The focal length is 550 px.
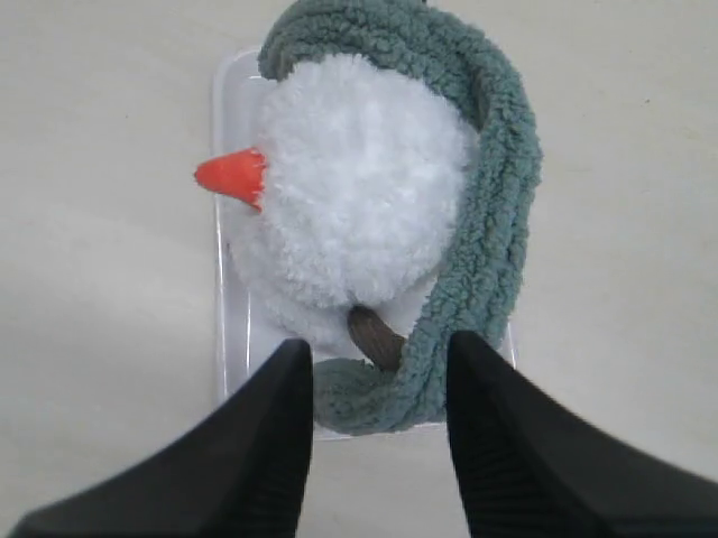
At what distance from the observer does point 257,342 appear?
0.359 m

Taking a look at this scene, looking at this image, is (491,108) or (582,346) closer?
(491,108)

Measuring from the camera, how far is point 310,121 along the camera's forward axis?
0.199 m

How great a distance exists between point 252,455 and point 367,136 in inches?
5.60

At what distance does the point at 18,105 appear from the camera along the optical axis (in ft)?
1.178

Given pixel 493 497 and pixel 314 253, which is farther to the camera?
pixel 314 253

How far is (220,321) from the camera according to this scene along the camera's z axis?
0.357m

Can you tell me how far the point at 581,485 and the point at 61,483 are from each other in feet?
1.161

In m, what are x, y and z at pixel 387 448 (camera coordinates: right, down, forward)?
(0.019, 0.131, 0.359)

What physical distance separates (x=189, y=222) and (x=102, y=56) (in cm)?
12.6

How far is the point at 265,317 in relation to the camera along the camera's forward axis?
0.362 m

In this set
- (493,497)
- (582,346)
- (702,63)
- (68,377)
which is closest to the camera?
(493,497)

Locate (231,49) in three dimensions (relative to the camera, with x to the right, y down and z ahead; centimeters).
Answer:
(-8.8, -13.7, 38.6)

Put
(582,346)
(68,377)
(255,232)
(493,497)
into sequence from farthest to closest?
(582,346)
(68,377)
(255,232)
(493,497)

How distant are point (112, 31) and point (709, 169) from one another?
0.447 m

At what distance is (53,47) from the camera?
1.209 ft

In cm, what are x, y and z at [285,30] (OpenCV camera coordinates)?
(-3.2, -9.5, 24.4)

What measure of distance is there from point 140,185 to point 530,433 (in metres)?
0.337

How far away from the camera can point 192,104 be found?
1.232 feet

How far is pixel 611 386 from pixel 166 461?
1.256ft

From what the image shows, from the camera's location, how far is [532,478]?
0.065m

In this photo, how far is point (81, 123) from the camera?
0.363 metres

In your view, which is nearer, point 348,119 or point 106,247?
point 348,119
